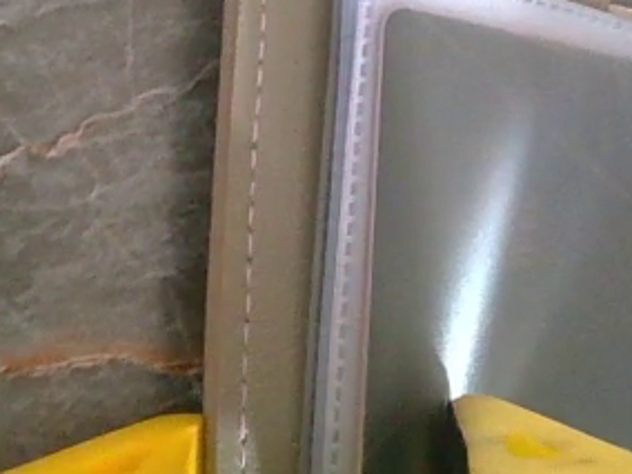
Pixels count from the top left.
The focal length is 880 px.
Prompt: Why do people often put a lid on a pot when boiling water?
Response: A lid keeps heat in, so the water boils faster.

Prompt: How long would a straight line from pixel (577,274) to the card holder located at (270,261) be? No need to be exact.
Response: 0.04 metres.

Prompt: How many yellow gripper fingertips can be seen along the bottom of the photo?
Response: Two

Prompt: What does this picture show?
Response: A close-up of a stitched, grey-green item with clear plastic sleeves lies on a grey, veined stone-like surface, with yellow gripper tips at the bottom edge.

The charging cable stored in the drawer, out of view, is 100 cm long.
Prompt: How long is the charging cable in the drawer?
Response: 100 cm

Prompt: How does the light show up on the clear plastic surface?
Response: It makes a bright, whitish streak of glare on the plastic.

